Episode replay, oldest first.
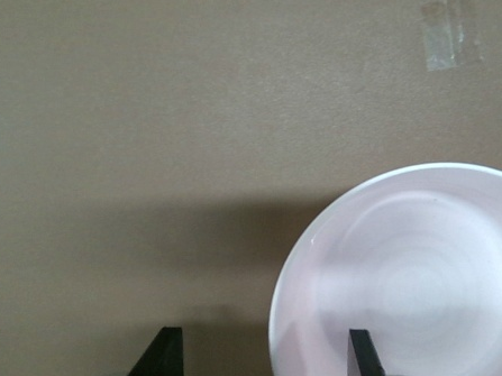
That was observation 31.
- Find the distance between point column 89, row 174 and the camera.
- 20.6 centimeters.
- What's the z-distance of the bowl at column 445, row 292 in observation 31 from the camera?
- 18.4 centimeters.
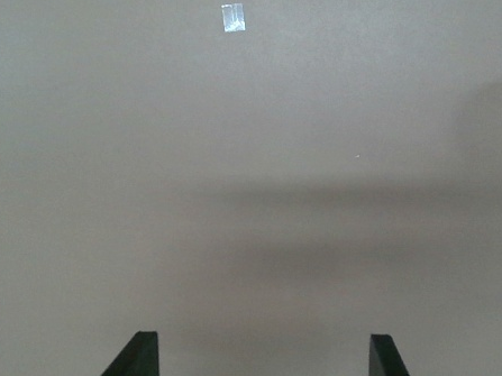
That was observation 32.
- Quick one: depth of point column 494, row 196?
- 50.1 centimeters.
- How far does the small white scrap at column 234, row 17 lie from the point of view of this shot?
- 50.5 centimeters.
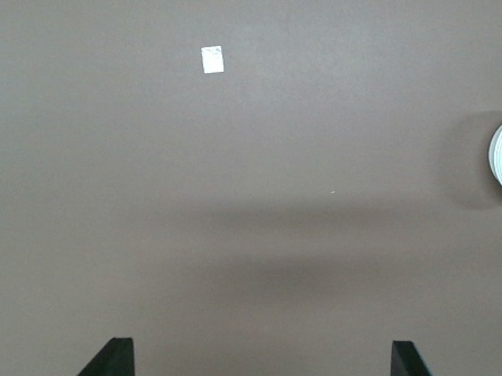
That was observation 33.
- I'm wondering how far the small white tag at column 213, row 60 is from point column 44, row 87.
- 21.4 centimeters.
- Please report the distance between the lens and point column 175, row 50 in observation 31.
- 19.6 centimeters.
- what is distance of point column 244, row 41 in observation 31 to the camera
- 19.1 centimeters.
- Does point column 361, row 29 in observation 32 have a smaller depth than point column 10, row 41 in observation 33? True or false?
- True.
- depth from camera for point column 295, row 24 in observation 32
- 49.6 centimeters.
